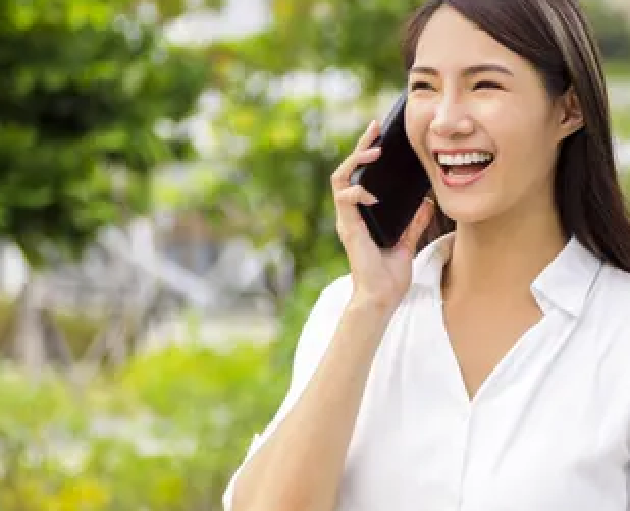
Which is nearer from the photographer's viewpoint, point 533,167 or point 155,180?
point 533,167

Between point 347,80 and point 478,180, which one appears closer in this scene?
point 478,180

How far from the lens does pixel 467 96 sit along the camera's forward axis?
308 cm

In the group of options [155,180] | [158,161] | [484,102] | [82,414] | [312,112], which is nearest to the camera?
[484,102]

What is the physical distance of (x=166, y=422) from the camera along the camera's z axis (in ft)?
39.9

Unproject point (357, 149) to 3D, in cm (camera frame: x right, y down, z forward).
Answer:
(4, -10, 324)

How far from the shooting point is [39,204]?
1489 centimetres

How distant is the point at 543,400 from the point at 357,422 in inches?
7.9

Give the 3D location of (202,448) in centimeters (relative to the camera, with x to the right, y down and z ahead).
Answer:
(-41, 71, 1198)

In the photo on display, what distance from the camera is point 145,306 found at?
113ft

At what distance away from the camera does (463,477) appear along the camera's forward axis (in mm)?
2995

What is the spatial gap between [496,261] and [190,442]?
29.2ft

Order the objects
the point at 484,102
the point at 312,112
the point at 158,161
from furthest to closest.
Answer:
the point at 312,112
the point at 158,161
the point at 484,102

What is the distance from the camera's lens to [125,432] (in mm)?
12173

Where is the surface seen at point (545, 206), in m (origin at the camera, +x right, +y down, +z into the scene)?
(0.23, -0.05, 3.23)

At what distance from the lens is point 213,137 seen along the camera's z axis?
20290mm

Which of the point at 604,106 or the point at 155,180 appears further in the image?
the point at 155,180

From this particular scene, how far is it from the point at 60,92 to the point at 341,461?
39.5 ft

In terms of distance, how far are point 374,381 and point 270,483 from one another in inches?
5.5

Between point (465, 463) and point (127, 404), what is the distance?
9.63 metres

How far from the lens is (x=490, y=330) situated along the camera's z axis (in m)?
3.16

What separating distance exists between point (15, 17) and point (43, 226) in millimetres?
1266

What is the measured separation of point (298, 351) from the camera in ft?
10.7
